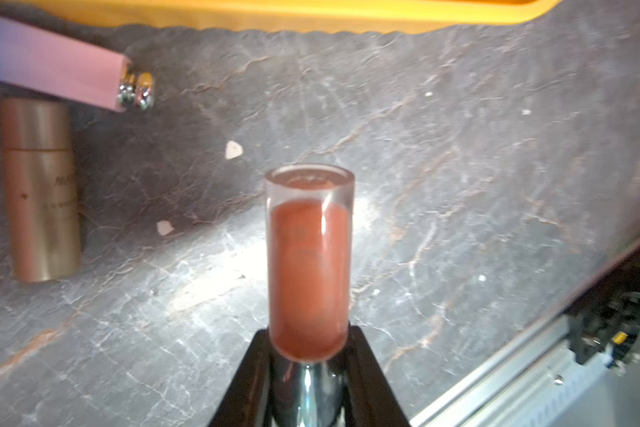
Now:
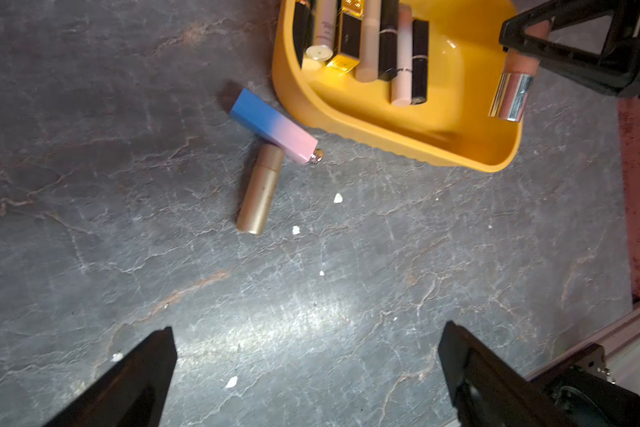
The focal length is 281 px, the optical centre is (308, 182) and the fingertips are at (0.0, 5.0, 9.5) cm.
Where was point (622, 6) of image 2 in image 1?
out of view
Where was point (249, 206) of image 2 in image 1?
[17, 234]
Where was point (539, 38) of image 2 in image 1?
out of view
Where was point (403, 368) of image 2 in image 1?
[397, 343]
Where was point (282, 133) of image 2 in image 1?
[19, 63]
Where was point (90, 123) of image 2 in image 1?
out of view
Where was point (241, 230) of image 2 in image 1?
[25, 280]
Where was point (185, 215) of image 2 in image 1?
out of view
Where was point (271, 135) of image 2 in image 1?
out of view
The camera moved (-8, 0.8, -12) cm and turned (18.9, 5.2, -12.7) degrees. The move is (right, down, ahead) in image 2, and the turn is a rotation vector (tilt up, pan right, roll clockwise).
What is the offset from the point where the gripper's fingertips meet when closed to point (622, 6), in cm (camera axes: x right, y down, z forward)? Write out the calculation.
Same point in image 1: out of view, so can't triangulate
Estimated depth ≈ 16.6 cm
Right of the camera ≈ 18.6 cm
Down from the camera ≈ -9.8 cm
Offset = (right, down, depth) - fingertips = (18.6, -9.8, 16.6) - (0.0, 5.0, 9.5) = (18.6, -14.8, 7.1) cm
Between the fingers? no
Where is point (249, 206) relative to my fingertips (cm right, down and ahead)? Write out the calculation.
Same point in image 1: (17, 234)
Lens distortion: small
Without the rotation = (17, 234) rotated by (-18.9, -5.2, 12.7) degrees = (-89, 265)
Shift in x = -89 - 249 = -338 px
Pixels from centre = -89 - 308 = -397 px
Depth = (focal length · move right - pixels from centre · move ahead) / shift = (281 · (-8) - (-397) · (-12)) / (-338) = (-2248 - 4764) / (-338) = -7012 / (-338) = 20.7 cm
Right of the camera ≈ -4.3 cm
Down from the camera ≈ 1.6 cm
Offset = (right, down, depth) - fingertips = (-4.3, 1.6, 20.7) - (0.0, 5.0, 9.5) = (-4.3, -3.4, 11.2) cm
Between the fingers? no
